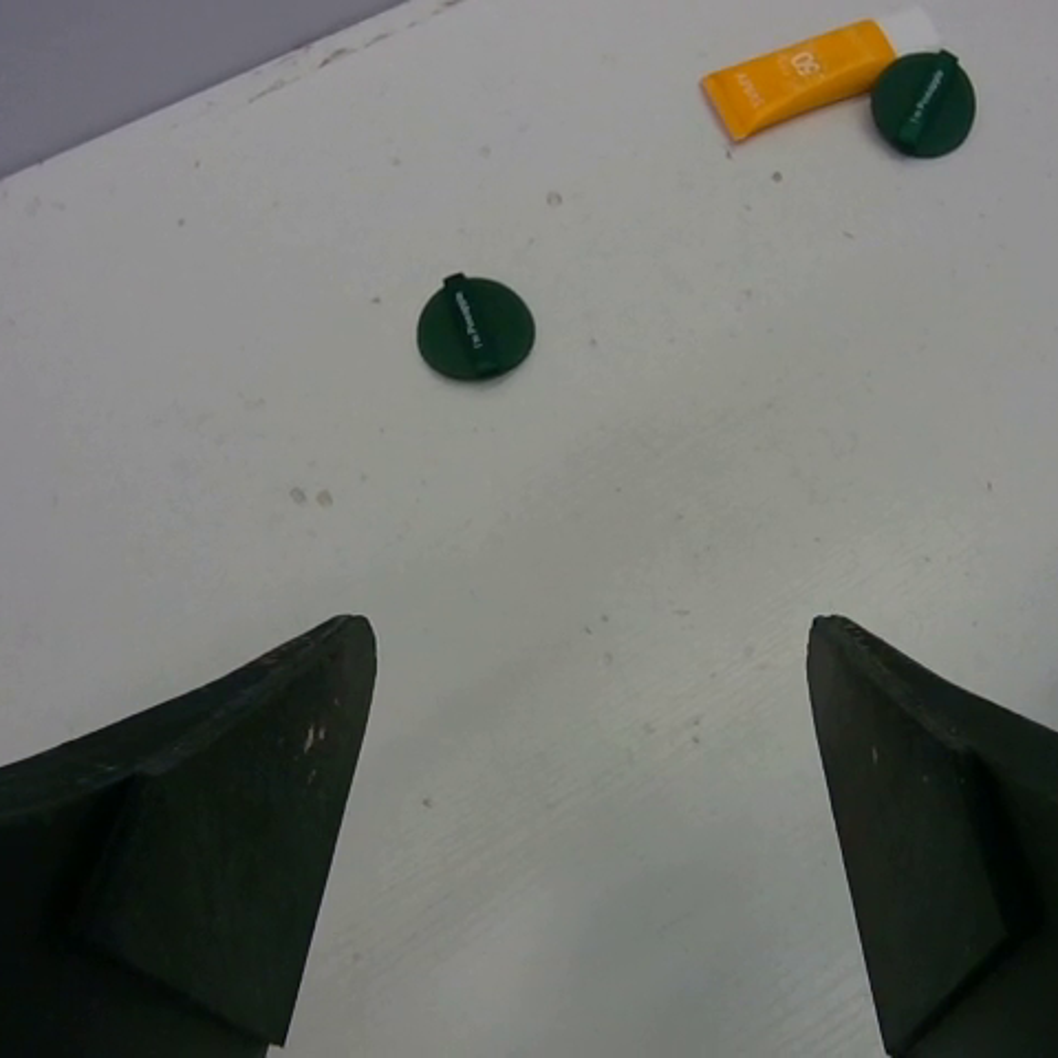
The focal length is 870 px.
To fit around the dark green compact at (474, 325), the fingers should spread 5.0 cm.
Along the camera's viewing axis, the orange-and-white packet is 41.7 cm out.
